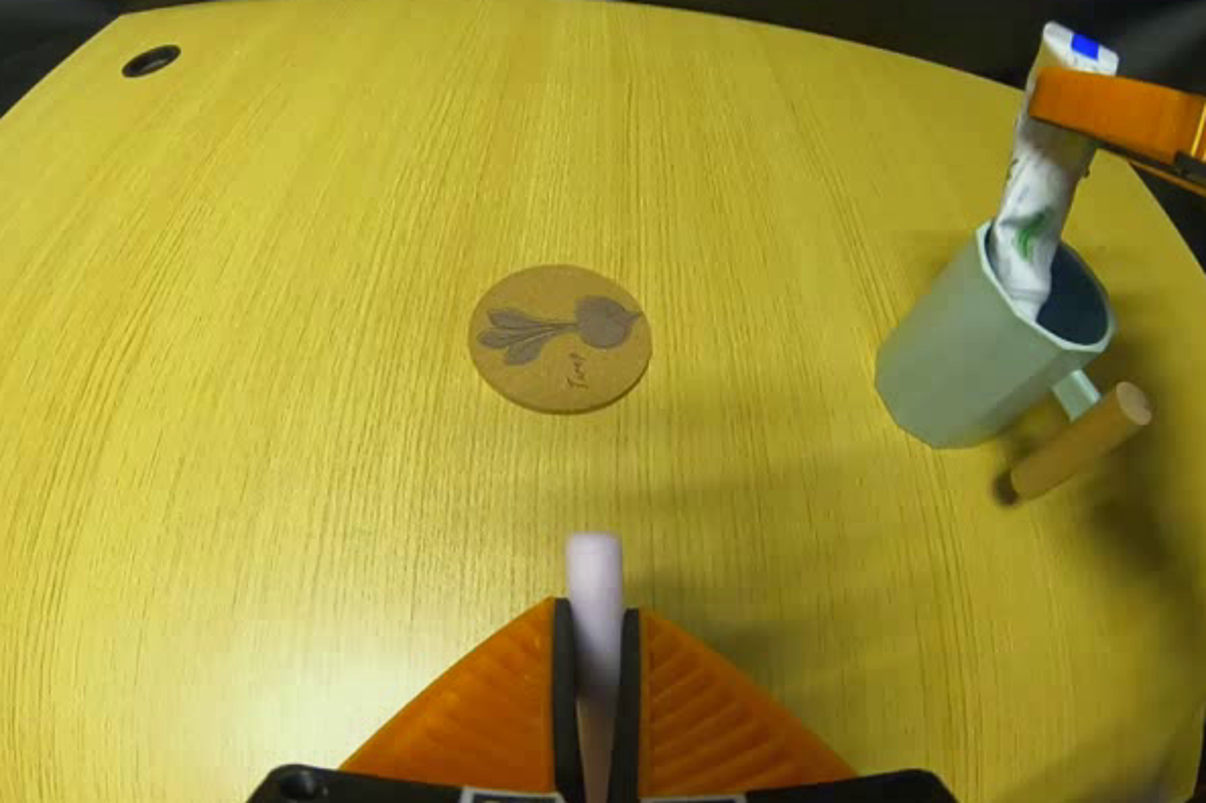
object width the round cork coaster ... 9 cm.
distance the wooden handle at pixel [1117, 417] to the round cork coaster at pixel [556, 320] ... 27 cm.
distance from camera to the round cork coaster ... 32 cm.
camera-to-wooden handle at pixel [1117, 417] distance ... 21 cm.
